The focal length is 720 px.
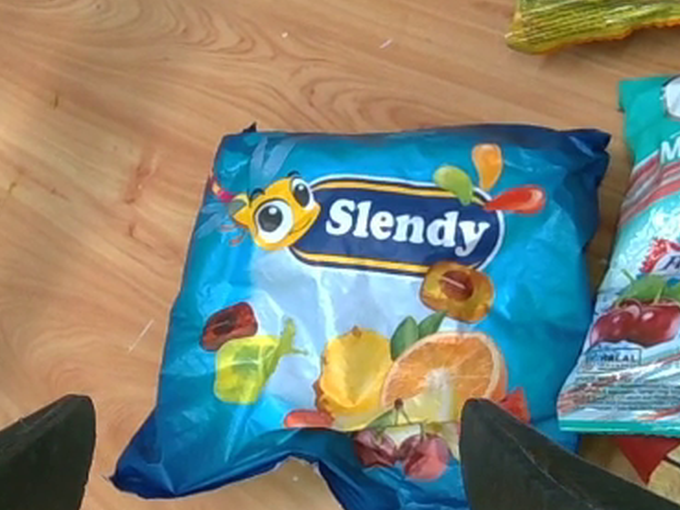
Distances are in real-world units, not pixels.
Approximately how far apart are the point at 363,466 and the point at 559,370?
81mm

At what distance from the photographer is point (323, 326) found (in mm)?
288

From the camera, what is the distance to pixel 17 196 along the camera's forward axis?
0.464 metres

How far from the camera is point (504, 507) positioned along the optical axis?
0.116 m

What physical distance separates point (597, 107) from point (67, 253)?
30.2cm

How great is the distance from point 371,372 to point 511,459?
16.2 cm

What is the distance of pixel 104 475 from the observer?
0.359 m

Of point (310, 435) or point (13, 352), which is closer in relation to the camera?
point (310, 435)

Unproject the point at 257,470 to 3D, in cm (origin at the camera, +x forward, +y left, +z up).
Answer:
(26.8, 3.2, -8.3)

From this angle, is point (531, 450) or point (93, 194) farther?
point (93, 194)

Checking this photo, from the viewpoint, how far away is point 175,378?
313 mm

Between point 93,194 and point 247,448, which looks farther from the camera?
point 93,194

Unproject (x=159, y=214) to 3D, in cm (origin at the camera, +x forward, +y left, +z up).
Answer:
(40.6, 10.3, 2.3)

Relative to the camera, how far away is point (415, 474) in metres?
0.264

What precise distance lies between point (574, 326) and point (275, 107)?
0.210m

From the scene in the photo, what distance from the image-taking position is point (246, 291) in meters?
0.313

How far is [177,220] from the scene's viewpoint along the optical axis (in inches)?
15.71
